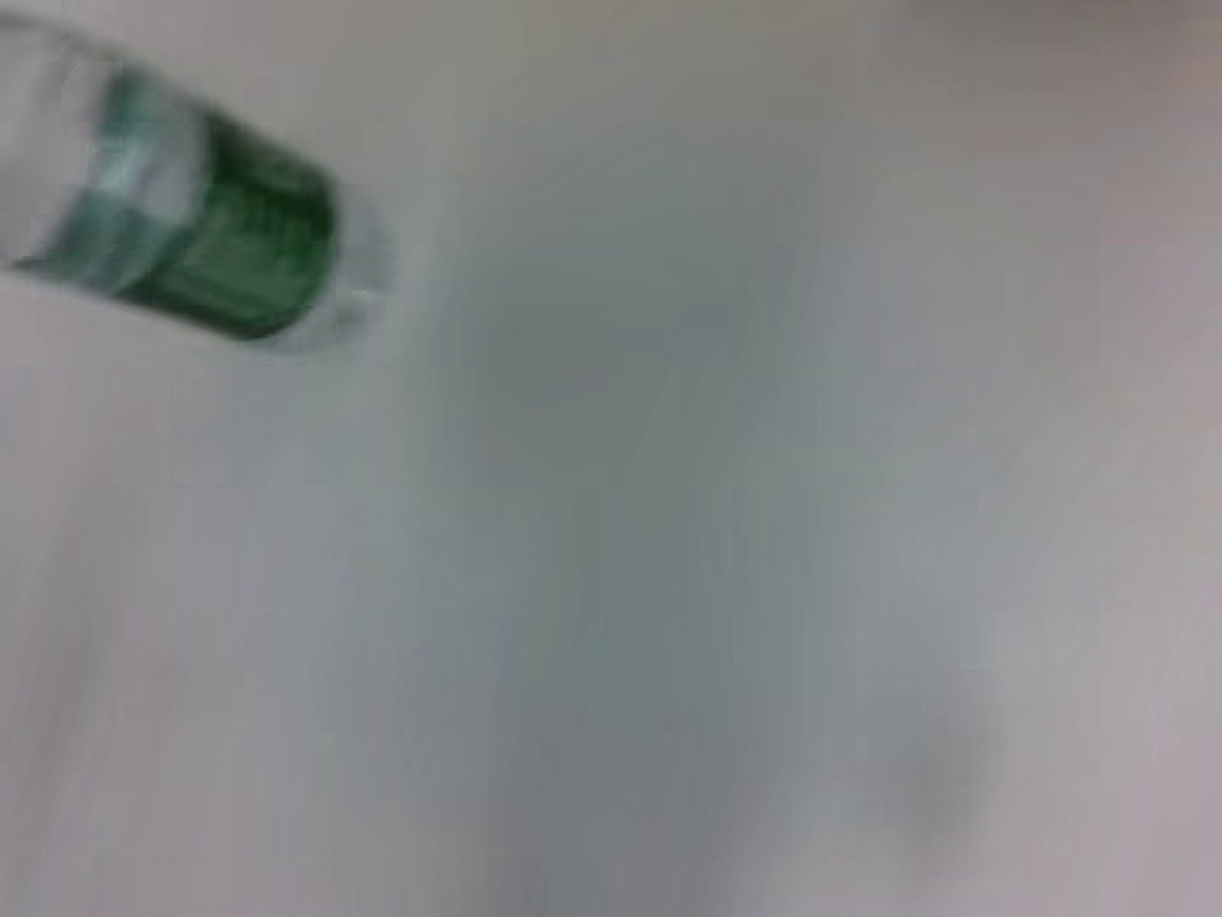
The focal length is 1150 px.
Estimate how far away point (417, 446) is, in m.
0.357
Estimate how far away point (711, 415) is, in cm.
31.6
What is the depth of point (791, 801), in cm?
28.8
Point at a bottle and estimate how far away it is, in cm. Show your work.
Position in the image: (142, 199)
Edges: (147, 305), (209, 107)
Size in pixels = √((209 - 147)² + (305 - 107)²) = 207 px
True size ≈ 5.4 cm
Depth = focal length × true size / size in pixels = 1150 × 5.4 / 207 = 30.0 cm
